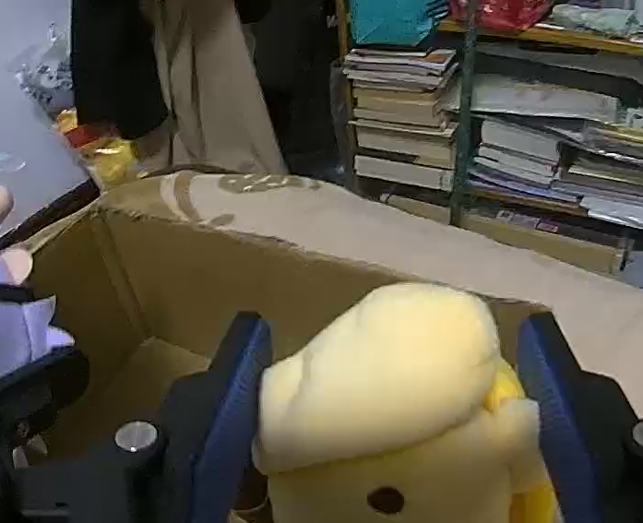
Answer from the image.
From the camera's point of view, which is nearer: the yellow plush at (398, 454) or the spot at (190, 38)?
The closer one is the yellow plush at (398, 454).
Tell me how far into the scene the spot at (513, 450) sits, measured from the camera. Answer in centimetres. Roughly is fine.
It's 10 cm away.
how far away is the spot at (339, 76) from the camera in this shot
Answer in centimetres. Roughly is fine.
Roughly 104 cm.
